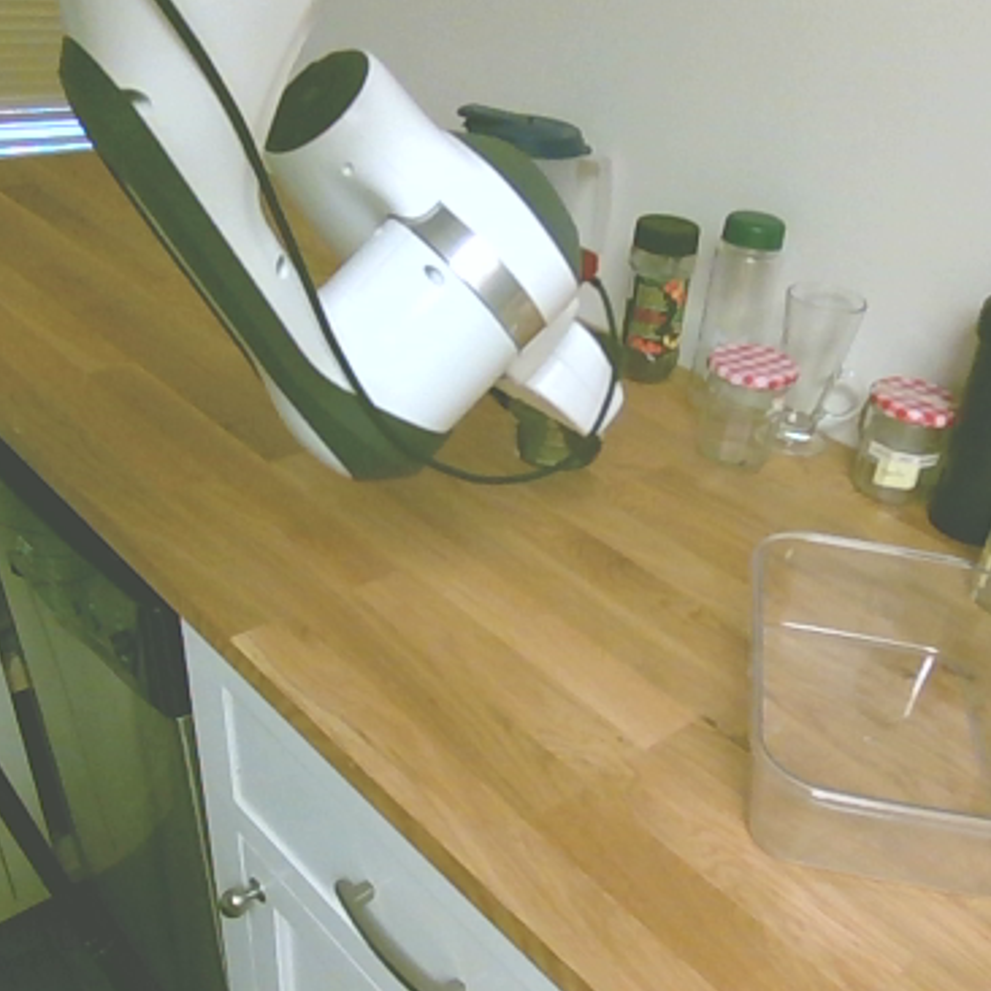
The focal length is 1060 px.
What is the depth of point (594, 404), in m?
0.662
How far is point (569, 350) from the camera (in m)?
0.637
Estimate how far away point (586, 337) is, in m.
0.638
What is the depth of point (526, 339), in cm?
53.2
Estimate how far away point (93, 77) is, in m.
0.364
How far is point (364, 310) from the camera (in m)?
0.506
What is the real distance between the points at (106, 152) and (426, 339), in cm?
16.4
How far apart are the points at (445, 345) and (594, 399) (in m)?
0.171
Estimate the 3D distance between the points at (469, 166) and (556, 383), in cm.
15.7
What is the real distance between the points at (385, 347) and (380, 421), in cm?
3.4
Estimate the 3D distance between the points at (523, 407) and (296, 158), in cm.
33.3
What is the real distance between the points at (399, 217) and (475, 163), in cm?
4.6
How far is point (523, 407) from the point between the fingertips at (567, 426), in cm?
3.7
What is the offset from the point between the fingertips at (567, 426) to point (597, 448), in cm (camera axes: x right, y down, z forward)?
2.2, 2.2, -2.7
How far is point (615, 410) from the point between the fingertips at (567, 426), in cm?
14.9
